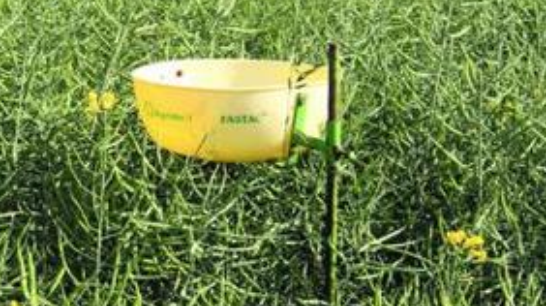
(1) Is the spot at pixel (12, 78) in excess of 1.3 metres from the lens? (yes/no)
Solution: Yes.
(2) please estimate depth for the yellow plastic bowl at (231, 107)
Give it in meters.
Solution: 2.27
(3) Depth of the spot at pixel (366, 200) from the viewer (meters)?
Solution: 2.55
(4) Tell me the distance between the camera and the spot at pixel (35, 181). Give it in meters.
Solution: 2.66
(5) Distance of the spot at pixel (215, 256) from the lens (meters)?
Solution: 2.42
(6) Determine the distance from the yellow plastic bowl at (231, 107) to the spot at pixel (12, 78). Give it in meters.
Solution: 0.61
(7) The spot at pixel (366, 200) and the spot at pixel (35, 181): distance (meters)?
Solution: 0.52
